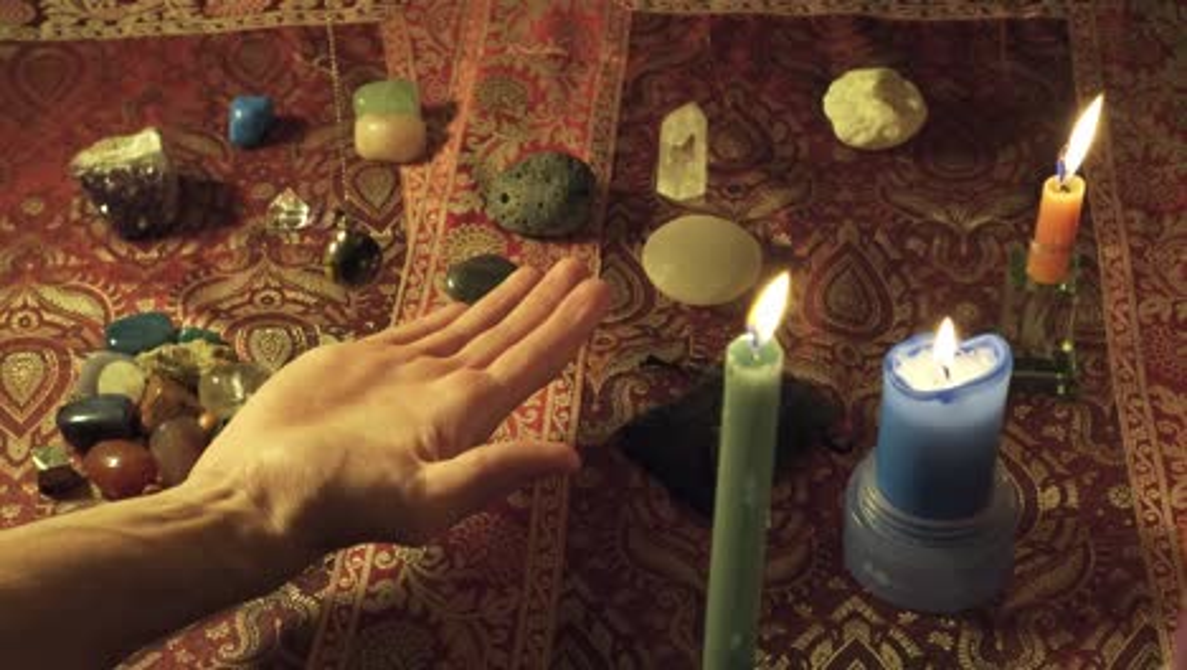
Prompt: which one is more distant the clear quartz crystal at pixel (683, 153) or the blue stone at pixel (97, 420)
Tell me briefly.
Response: the clear quartz crystal

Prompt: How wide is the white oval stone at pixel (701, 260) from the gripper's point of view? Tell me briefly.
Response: 5.6 cm, roughly.

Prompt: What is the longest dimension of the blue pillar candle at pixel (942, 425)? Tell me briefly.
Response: around 7.6 cm

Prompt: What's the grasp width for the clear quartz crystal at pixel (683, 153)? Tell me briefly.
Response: I'd say 2.3 cm.

